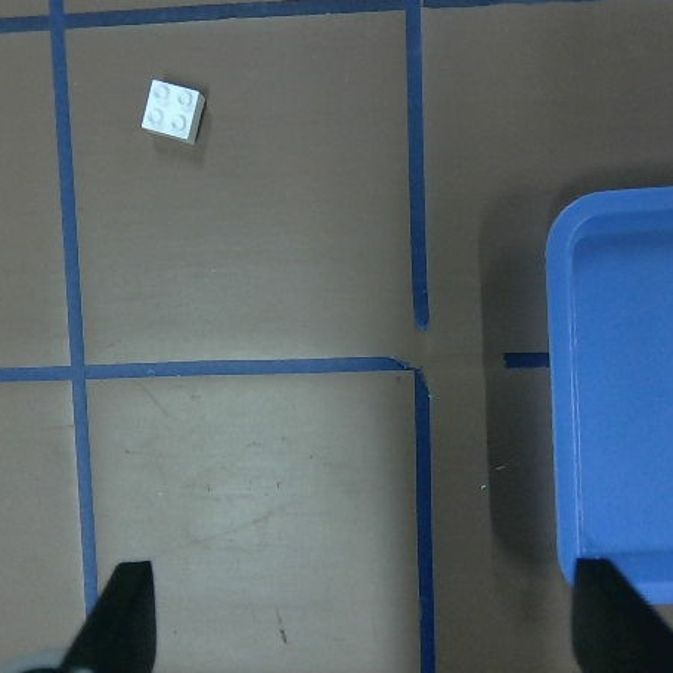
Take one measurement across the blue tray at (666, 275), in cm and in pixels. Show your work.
Physical size ≈ 26.2 cm
Edge pixels: (664, 189), (664, 601)
Size in the image = 601 - 189 = 412 px
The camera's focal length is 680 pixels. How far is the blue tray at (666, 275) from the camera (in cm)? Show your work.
Depth = focal length × physical size / size in the image = 680 × 26.2 / 412 = 43.2 cm
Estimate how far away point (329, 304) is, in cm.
47.0
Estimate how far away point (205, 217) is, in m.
0.47
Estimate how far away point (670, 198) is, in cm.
41.9
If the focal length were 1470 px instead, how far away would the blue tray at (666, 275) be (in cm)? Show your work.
Depth = focal length × physical size / size in the image = 1470 × 26.2 / 412 = 93.5 cm
